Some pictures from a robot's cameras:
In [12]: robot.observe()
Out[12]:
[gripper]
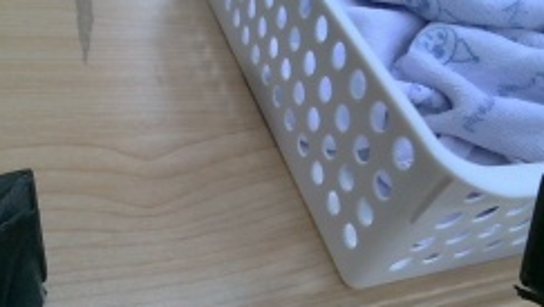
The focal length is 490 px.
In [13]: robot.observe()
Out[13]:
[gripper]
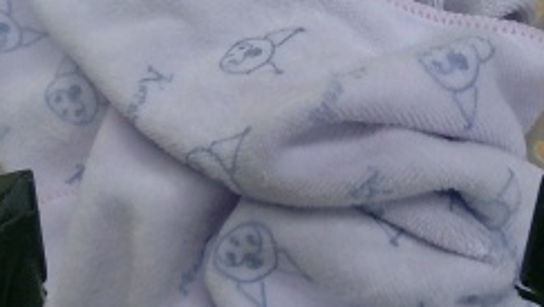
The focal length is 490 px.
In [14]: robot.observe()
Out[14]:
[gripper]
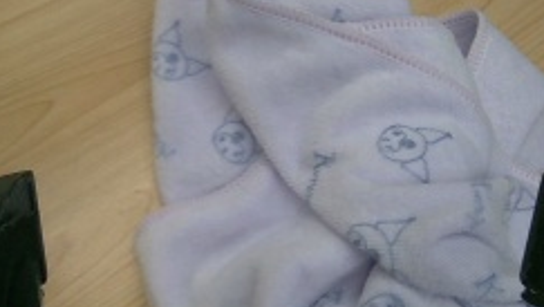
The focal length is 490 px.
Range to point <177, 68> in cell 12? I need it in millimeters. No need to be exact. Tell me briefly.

About 252 millimetres.

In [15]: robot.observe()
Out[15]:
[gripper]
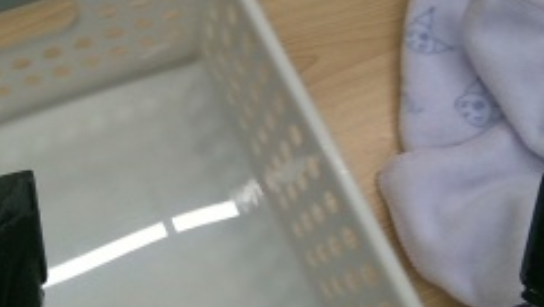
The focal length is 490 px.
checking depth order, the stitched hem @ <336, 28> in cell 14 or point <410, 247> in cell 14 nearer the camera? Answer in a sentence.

Pretty sure it's point <410, 247> in cell 14.

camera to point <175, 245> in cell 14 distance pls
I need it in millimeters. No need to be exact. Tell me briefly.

Roughly 199 millimetres from the viewpoint.

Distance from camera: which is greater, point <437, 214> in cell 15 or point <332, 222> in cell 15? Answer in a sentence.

Point <437, 214> in cell 15 is farther.

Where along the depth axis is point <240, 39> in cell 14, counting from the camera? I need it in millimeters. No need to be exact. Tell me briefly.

Depth: 209 millimetres.

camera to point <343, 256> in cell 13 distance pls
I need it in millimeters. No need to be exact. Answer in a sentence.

The depth is 130 millimetres.

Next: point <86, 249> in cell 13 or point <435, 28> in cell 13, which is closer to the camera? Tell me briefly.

Point <86, 249> in cell 13.

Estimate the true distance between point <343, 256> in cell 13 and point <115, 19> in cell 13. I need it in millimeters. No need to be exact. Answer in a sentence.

That's roughly 112 millimetres.

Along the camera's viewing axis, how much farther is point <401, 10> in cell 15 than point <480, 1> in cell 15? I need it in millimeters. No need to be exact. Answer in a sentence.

That's about 44 millimetres.

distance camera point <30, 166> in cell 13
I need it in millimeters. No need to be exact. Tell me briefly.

177 millimetres, roughly.

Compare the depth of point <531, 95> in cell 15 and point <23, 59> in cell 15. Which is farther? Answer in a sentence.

Point <531, 95> in cell 15 is more distant.

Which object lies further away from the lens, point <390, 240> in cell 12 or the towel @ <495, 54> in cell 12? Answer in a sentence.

The towel @ <495, 54> in cell 12 is the farther one.

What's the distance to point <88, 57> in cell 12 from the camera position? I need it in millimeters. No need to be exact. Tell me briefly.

241 millimetres or so.

